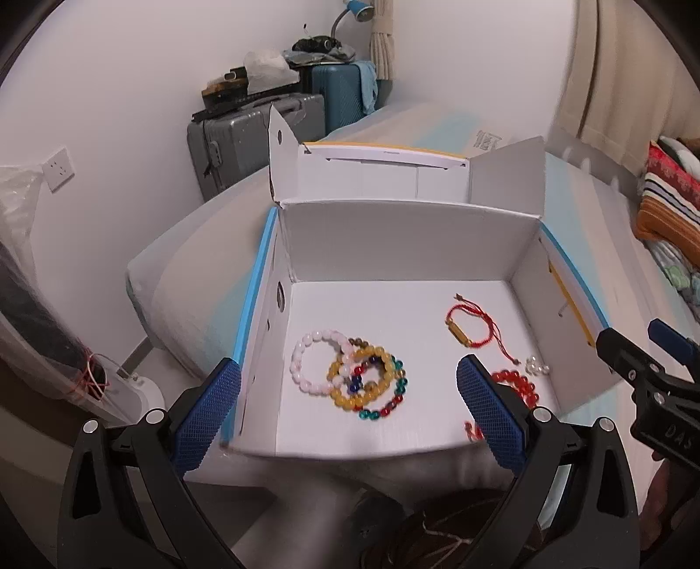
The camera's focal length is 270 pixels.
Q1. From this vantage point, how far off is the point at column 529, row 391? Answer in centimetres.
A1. 24.1 cm.

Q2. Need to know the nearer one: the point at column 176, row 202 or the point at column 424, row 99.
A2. The point at column 176, row 202.

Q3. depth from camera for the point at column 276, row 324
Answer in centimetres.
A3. 26.0 cm.

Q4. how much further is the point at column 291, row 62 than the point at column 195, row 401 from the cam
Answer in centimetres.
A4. 62.2 cm.

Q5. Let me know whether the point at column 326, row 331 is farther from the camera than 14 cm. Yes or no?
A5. Yes.

